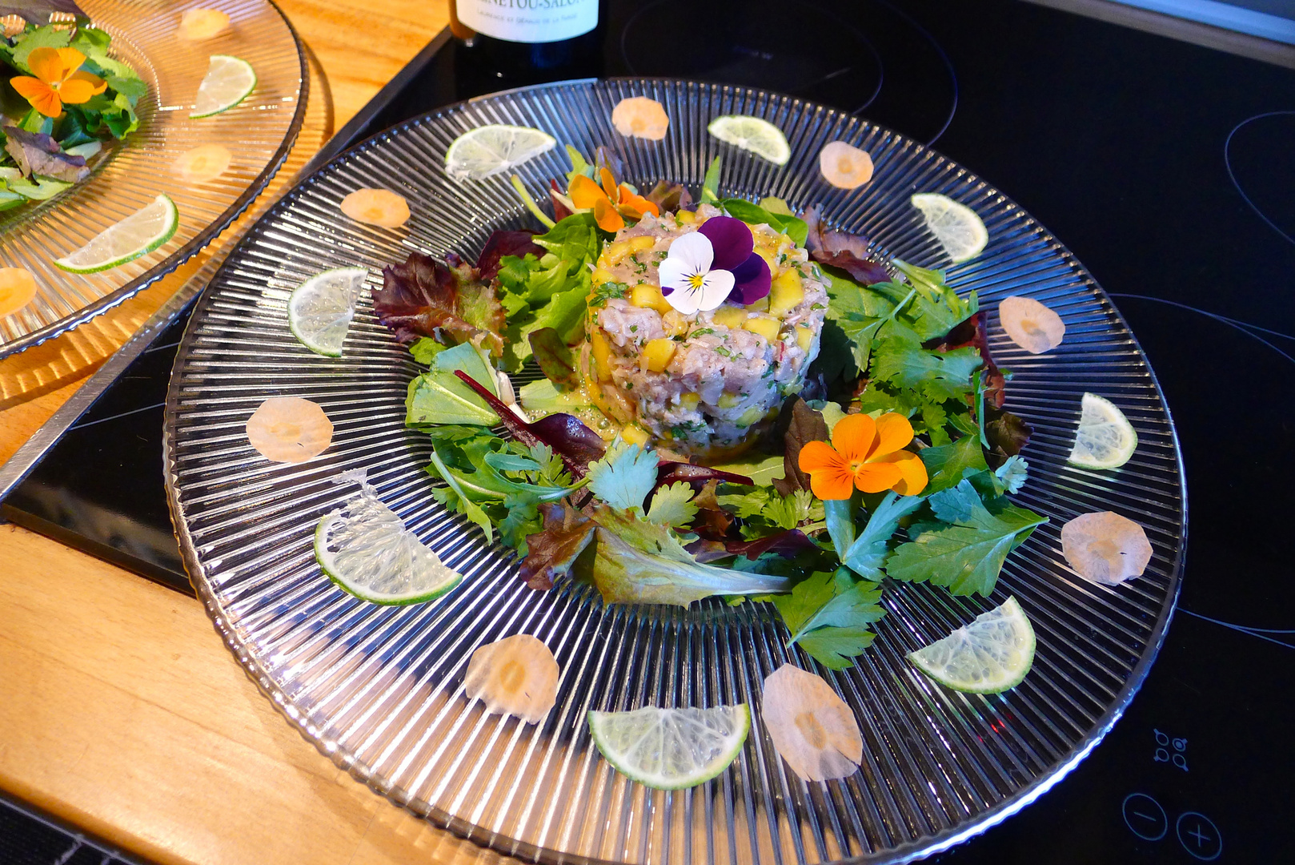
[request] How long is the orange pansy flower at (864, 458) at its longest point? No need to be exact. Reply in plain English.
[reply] The true length of the orange pansy flower at (864, 458), not its pixel size, is 0.04 m.
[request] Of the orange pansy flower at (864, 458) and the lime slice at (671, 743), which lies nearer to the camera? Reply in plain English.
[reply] Between the orange pansy flower at (864, 458) and the lime slice at (671, 743), the one closer to the camera is the lime slice.
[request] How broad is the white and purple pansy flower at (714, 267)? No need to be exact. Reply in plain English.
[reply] The width of the white and purple pansy flower at (714, 267) is 0.03 m.
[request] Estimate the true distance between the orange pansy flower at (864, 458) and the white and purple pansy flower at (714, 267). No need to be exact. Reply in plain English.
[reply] The straight-line distance between the orange pansy flower at (864, 458) and the white and purple pansy flower at (714, 267) is 0.08 m.
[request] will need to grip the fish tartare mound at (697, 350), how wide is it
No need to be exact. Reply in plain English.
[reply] The width across the fish tartare mound at (697, 350) works out to 0.08 m.
